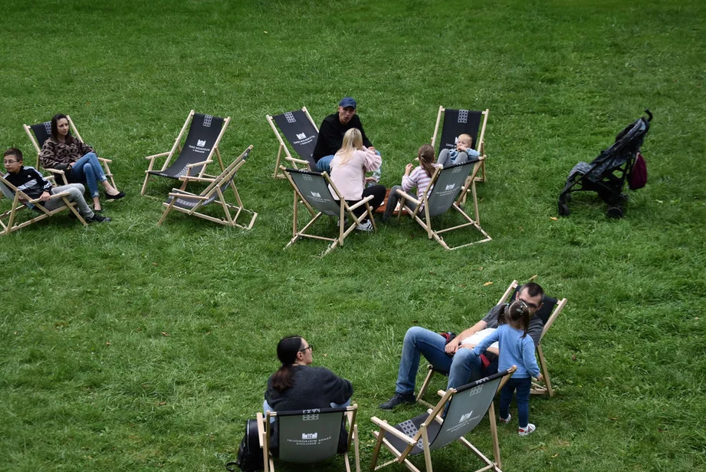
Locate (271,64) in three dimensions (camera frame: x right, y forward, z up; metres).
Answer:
(-1.53, 14.34, 3.22)

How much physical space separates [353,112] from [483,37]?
6382 millimetres

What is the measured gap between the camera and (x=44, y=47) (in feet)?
49.6

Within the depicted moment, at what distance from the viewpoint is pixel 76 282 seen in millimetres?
7746

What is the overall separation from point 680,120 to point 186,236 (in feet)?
24.8

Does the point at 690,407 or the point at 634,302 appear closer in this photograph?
the point at 690,407

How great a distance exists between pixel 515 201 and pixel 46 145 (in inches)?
236

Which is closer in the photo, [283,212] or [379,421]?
[379,421]

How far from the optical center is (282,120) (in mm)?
10520

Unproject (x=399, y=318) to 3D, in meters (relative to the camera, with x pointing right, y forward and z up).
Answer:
(0.43, 7.06, -0.76)

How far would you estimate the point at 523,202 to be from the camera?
947 cm

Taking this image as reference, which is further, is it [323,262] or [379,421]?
[323,262]

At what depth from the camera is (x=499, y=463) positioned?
16.8 feet

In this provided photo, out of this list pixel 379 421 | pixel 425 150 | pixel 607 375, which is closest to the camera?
pixel 379 421

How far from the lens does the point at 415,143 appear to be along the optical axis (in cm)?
1120

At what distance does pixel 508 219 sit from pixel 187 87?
6.82 meters

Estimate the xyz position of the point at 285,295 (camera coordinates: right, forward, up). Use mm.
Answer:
(-670, 7548, -594)

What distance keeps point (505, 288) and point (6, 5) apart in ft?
46.5

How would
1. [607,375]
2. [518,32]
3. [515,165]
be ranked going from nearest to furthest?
[607,375], [515,165], [518,32]

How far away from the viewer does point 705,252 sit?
7949mm

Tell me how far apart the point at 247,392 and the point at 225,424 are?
432 mm

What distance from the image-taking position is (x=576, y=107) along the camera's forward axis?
12.2m

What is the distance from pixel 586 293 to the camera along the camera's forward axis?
725 cm
